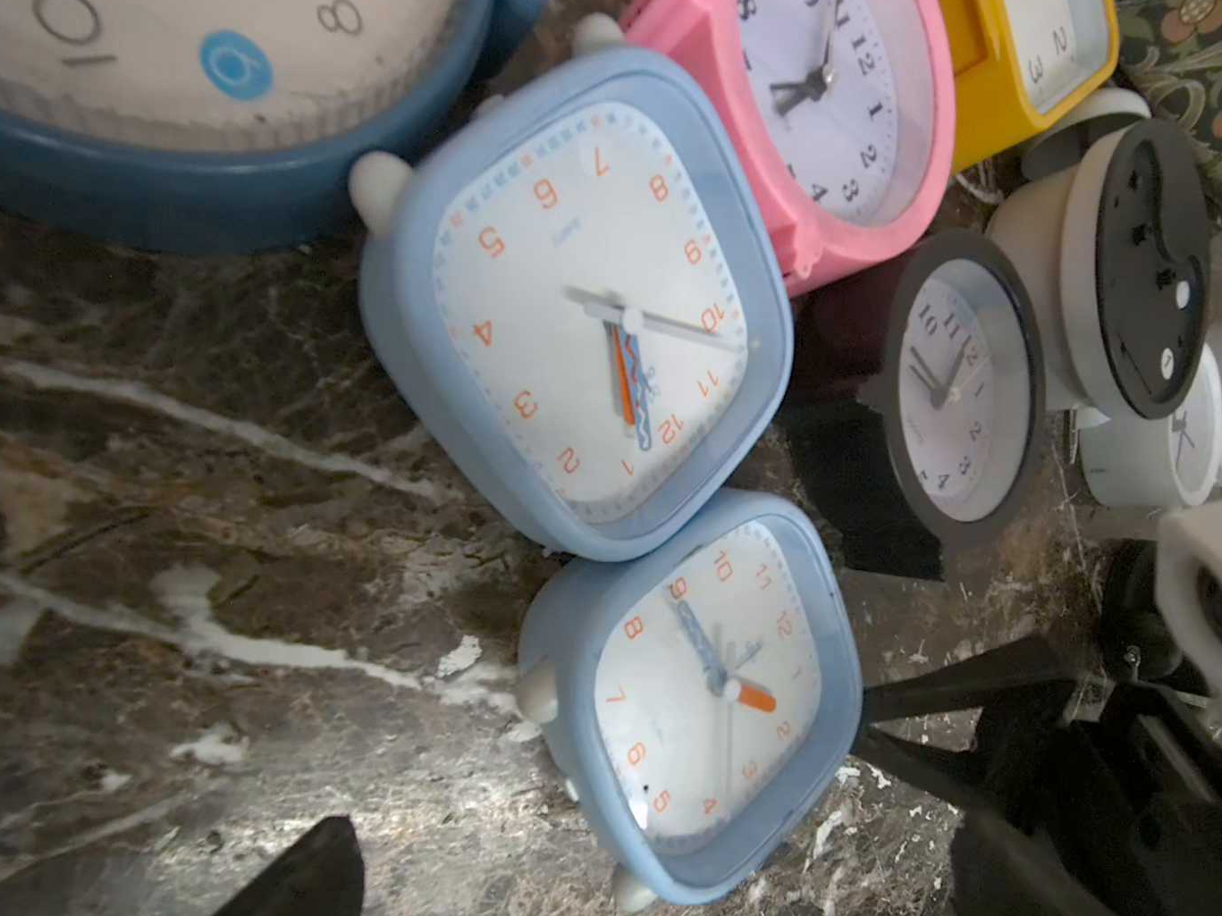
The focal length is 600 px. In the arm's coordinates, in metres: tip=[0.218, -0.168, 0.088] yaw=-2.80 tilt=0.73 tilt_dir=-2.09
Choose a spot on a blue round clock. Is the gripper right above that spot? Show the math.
Blue round clock: at (689, 662)
Where the gripper would land: (489, 707)
Offset right in the picture ≈ 0.045 m
Offset up in the picture ≈ 0.010 m
Picture right, in the arm's axes = (cos(yaw), sin(yaw)) = (cos(-2.80), sin(-2.80)) = (-0.942, -0.335)
Picture up, in the arm's axes = (-sin(yaw), cos(yaw)) = (0.335, -0.942)
Move = offset right × picture right + offset up × picture up = 0.045 × (-0.942, -0.335) + 0.010 × (0.335, -0.942) = (-0.039, -0.024) m
Target = tip + move = (0.218, -0.168) + (-0.039, -0.024) = (0.179, -0.192) m
Length of the move = √((-0.039)² + (-0.024)²) = 0.046 m
Lined up (within 0.02 m)? 0.046 ≥ 0.02, so no
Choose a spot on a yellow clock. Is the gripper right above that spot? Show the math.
Yellow clock: at (1005, 55)
Where the gripper would land: (489, 707)
Offset right in the picture ≈ 0.171 m
Offset up in the picture ≈ 0.198 m
Picture right, in the arm's axes = (cos(yaw), sin(yaw)) = (cos(-2.80), sin(-2.80)) = (-0.942, -0.335)
Picture up, in the arm's axes = (-sin(yaw), cos(yaw)) = (0.335, -0.942)
Move = offset right × picture right + offset up × picture up = 0.171 × (-0.942, -0.335) + 0.198 × (0.335, -0.942) = (-0.095, -0.244) m
Target = tip + move = (0.218, -0.168) + (-0.095, -0.244) = (0.123, -0.412) m
Length of the move = √((-0.095)² + (-0.244)²) = 0.262 m
Lined up (within 0.02 m)? 0.262 ≥ 0.02, so no
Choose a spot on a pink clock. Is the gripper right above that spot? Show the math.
Pink clock: at (820, 67)
Where the gripper would land: (489, 707)
Offset right in the picture ≈ 0.090 m
Offset up in the picture ≈ 0.172 m
Picture right, in the arm's axes = (cos(yaw), sin(yaw)) = (cos(-2.80), sin(-2.80)) = (-0.942, -0.335)
Picture up, in the arm's axes = (-sin(yaw), cos(yaw)) = (0.335, -0.942)
Move = offset right × picture right + offset up × picture up = 0.090 × (-0.942, -0.335) + 0.172 × (0.335, -0.942) = (-0.027, -0.192) m
Target = tip + move = (0.218, -0.168) + (-0.027, -0.192) = (0.191, -0.360) m
Length of the move = √((-0.027)² + (-0.192)²) = 0.194 m
Lined up (within 0.02 m)? 0.194 ≥ 0.02, so no
